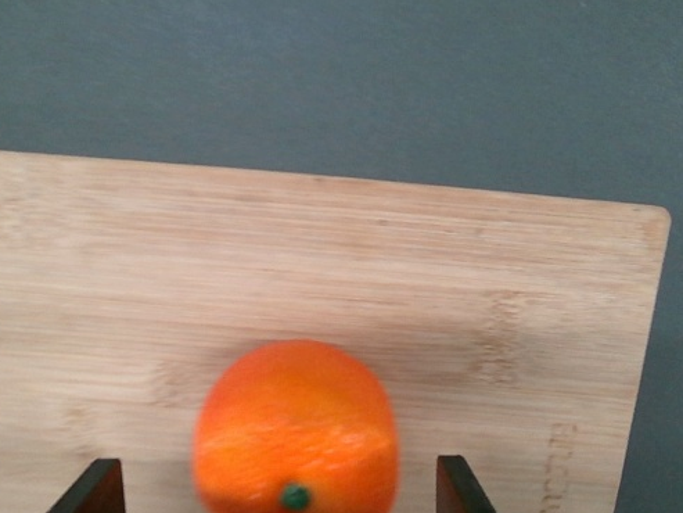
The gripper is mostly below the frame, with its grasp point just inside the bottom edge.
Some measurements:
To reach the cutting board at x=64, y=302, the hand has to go left.
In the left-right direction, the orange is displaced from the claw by 4mm to the right.
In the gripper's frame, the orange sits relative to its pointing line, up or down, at 18mm up.
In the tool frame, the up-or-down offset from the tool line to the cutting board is 53mm up.
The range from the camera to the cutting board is 201mm.
